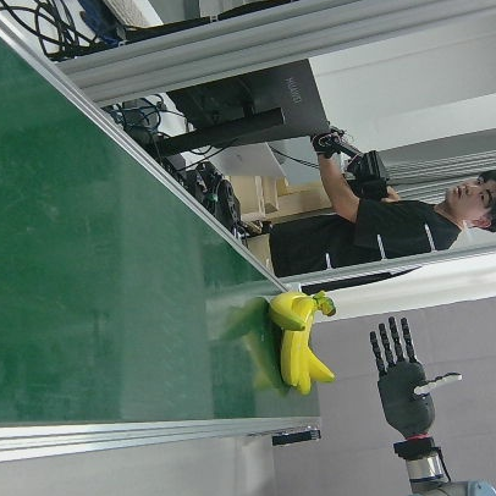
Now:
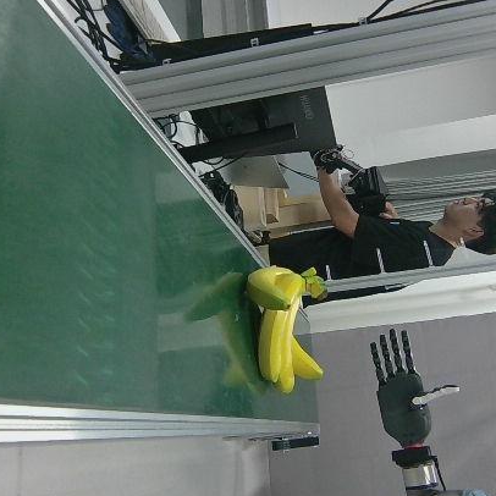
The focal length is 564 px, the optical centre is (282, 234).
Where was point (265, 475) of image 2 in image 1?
[270, 469]
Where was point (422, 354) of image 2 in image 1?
[426, 342]
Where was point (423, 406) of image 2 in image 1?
[425, 395]
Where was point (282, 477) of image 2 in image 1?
[287, 470]
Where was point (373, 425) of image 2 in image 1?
[377, 416]
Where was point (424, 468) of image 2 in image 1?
[428, 460]
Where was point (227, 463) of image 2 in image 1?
[226, 460]
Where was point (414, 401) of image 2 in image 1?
[416, 391]
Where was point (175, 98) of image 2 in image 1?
[133, 82]
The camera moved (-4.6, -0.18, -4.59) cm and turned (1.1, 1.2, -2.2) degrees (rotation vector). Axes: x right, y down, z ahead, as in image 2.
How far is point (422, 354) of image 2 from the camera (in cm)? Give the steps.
Match in image 1: (426, 342)
Lens distortion: small
With the camera's turn undone = (426, 342) rotated by (-1.1, -1.2, 2.2) degrees = (410, 358)
Shift in x = 410 - 422 = -12 px
Pixels from centre = 410 - 282 = 128 px
Depth = (focal length · move right - pixels from centre · move ahead) / shift = (564 · (-4.6) - 128 · (-4.59)) / (-12) = (-2594.4 - (-587.52)) / (-12) = -2006.88 / (-12) = 167.2 cm
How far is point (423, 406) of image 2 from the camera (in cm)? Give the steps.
Match in image 1: (425, 395)
Lens distortion: small
With the camera's turn undone = (425, 395) rotated by (-1.1, -1.2, 2.2) degrees = (407, 411)
Shift in x = 407 - 423 = -16 px
Pixels from centre = 407 - 282 = 125 px
Depth = (focal length · move right - pixels from centre · move ahead) / shift = (564 · (-4.6) - 125 · (-4.59)) / (-16) = (-2594.4 - (-573.75)) / (-16) = -2020.65 / (-16) = 126.3 cm
